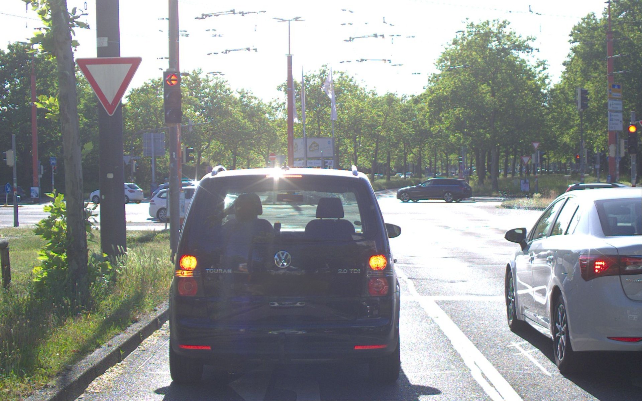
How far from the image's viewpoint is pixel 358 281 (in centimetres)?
794

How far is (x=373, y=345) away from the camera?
314 inches

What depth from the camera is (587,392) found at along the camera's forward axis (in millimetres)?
8424

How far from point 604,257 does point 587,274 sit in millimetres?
240

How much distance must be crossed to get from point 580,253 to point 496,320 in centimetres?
404

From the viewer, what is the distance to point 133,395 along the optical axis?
27.0 ft

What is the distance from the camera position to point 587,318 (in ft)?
27.9

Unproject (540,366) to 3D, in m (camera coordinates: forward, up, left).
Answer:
(9.50, -1.40, -1.84)

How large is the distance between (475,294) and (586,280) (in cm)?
704

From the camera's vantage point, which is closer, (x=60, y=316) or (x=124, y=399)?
(x=124, y=399)

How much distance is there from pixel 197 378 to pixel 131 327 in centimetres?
256

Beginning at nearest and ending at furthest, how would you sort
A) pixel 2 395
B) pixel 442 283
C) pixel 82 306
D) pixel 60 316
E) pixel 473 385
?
1. pixel 2 395
2. pixel 473 385
3. pixel 60 316
4. pixel 82 306
5. pixel 442 283

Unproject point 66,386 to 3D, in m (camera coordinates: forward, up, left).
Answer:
(7.93, -1.31, 1.74)

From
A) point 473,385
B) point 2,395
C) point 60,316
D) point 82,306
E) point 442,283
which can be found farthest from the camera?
point 442,283

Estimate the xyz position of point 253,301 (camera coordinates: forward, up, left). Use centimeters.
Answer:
(800, -73, 46)

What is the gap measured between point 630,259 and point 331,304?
2.19 metres

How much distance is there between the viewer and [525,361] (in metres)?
9.86

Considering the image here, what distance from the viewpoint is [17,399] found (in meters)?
7.31

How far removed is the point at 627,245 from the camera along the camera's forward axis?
851 centimetres

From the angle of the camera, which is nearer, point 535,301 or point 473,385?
point 473,385

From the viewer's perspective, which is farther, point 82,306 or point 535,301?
point 82,306

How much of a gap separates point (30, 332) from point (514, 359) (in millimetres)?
4187

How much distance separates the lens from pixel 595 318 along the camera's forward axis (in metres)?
8.40
